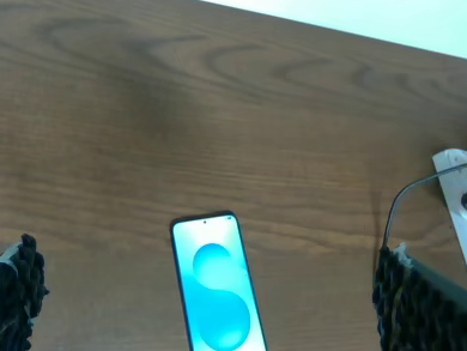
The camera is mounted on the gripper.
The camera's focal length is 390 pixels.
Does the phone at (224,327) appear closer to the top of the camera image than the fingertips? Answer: no
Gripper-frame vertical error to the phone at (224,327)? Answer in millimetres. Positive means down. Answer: 263
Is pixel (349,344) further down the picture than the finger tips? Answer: yes
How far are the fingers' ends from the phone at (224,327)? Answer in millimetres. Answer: 323
